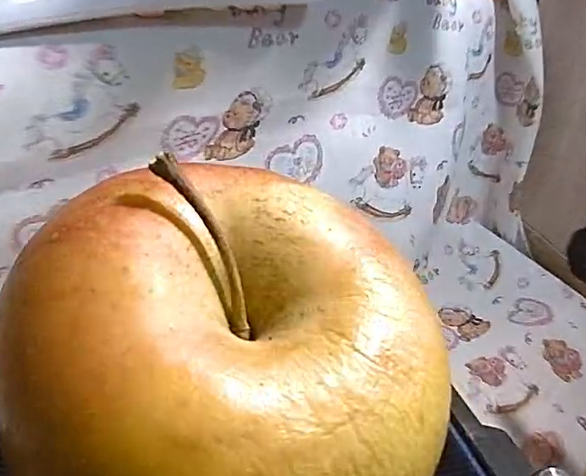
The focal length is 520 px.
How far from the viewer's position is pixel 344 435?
2.66 inches

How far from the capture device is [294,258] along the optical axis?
8.6 cm

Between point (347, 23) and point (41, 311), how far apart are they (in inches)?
8.56

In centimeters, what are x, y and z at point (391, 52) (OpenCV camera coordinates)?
(5.8, -10.3, 27.7)

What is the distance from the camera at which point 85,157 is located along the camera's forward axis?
0.199m

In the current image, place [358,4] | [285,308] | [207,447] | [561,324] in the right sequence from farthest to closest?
[561,324]
[358,4]
[285,308]
[207,447]

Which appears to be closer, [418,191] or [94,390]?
[94,390]

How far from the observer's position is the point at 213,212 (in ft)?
0.288

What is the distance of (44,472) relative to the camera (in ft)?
0.207

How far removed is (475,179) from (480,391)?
0.185m

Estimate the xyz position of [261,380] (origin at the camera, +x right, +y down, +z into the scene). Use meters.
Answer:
(-0.004, 0.019, 0.068)

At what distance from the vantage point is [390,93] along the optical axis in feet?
0.950

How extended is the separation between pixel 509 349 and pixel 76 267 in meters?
0.279

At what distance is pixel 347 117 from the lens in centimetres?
28.4

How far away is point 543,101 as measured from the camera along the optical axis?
1.121 ft

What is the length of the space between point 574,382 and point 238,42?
0.876ft

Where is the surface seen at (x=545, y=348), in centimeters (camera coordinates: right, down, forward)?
(16.0, 6.8, 29.3)

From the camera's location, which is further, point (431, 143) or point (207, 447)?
point (431, 143)

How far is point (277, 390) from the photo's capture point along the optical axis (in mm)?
68

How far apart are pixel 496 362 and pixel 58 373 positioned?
0.881 feet

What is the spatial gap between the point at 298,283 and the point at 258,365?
0.059ft

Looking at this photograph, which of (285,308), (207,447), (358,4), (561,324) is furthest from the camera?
(561,324)
